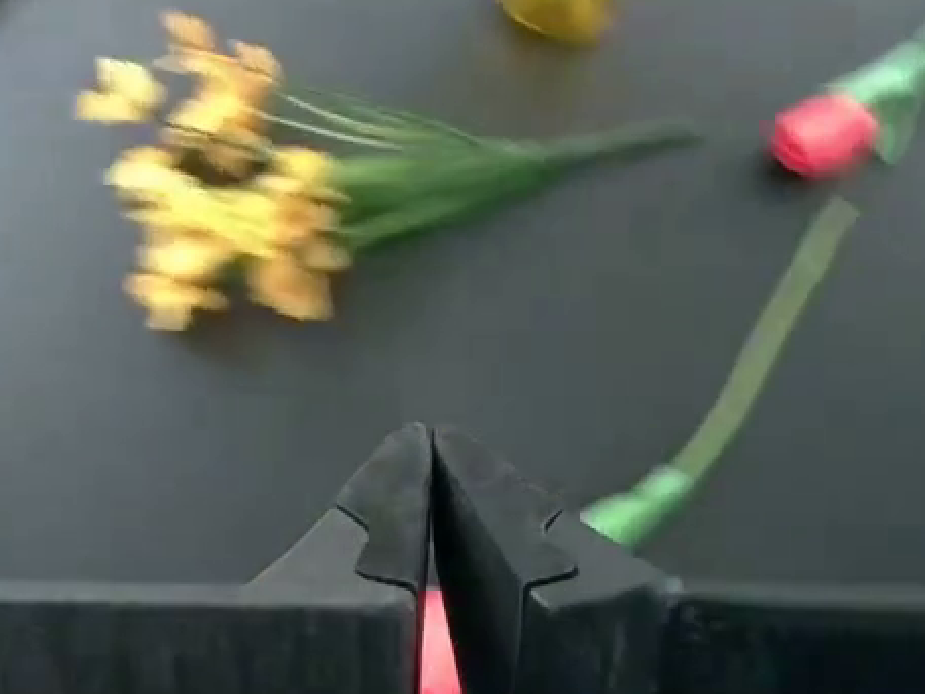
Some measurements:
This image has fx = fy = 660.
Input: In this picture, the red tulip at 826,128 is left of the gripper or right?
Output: Right
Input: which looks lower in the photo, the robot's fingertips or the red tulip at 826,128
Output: The robot's fingertips
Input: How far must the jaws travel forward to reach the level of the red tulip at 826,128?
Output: 244 millimeters
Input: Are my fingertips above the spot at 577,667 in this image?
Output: Yes
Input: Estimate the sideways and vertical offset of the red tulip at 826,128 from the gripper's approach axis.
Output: Right by 214 millimeters; up by 46 millimeters
